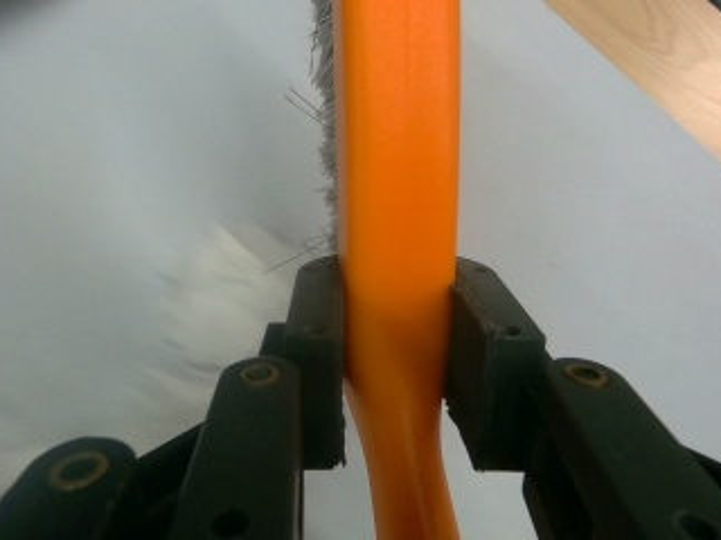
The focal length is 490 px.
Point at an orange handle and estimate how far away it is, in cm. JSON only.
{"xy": [397, 34], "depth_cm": 8.3}
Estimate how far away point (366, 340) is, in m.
0.094
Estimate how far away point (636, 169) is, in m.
0.228
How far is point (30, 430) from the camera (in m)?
0.182
